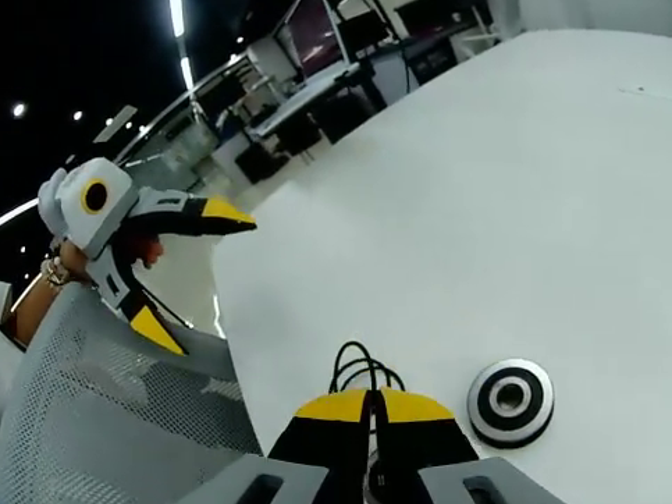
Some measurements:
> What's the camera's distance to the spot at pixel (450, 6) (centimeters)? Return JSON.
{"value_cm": 183}
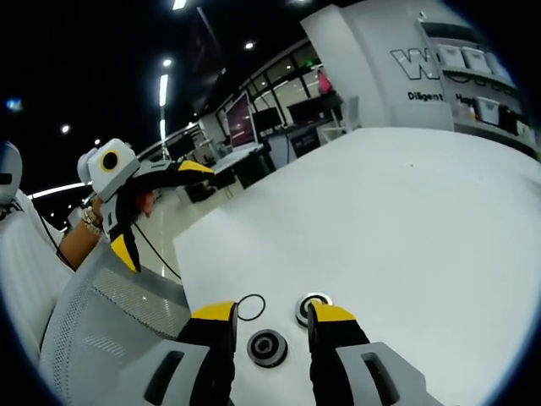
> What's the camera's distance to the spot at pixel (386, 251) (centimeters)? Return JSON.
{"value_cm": 21}
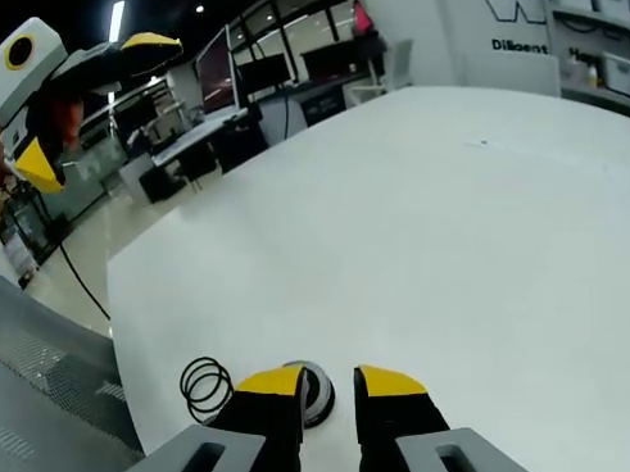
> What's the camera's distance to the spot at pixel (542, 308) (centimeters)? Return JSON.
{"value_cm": 15}
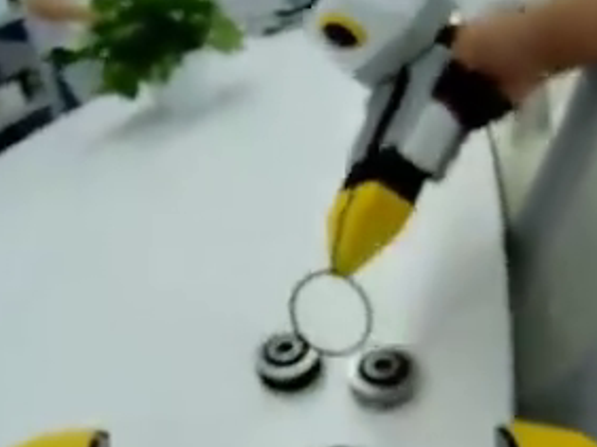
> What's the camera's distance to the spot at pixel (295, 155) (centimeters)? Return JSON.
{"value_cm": 61}
